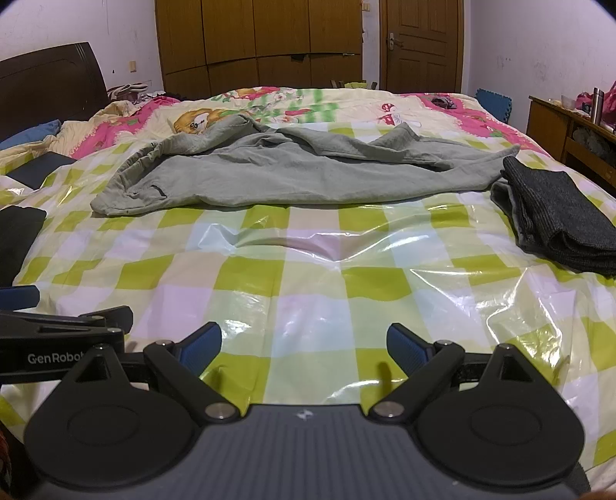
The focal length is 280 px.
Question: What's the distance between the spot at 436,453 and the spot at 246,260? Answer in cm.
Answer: about 23 cm

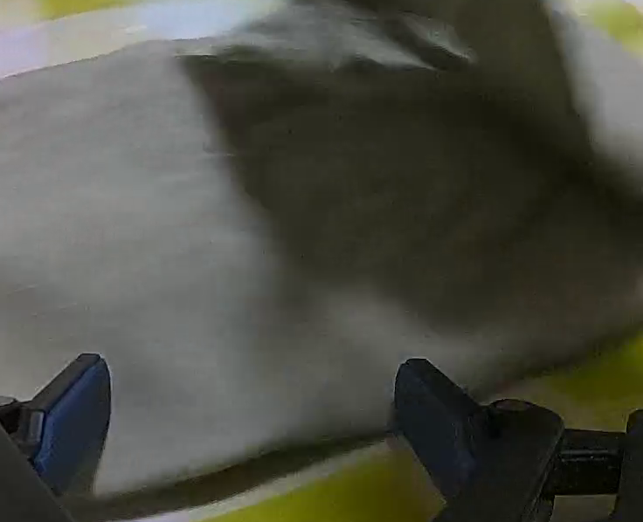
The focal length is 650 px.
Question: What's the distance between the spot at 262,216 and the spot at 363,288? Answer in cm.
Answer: about 4 cm

